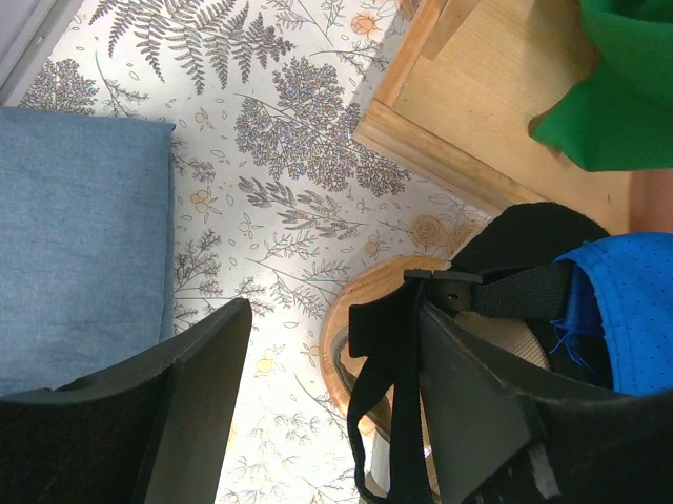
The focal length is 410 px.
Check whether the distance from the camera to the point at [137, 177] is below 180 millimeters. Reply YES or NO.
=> NO
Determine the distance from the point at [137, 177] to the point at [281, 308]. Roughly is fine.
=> 145 millimeters
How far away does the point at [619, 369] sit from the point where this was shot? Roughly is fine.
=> 114 millimeters
